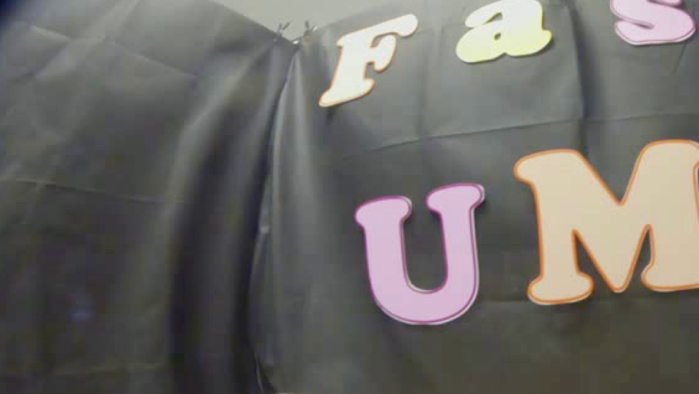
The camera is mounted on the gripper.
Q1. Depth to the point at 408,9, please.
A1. 42.3 inches.

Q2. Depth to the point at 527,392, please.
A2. 22.7 inches.

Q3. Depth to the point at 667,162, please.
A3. 21.3 inches.

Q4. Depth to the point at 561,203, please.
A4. 24.7 inches.

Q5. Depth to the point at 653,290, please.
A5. 19.6 inches.

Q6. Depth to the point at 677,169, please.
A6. 20.7 inches.

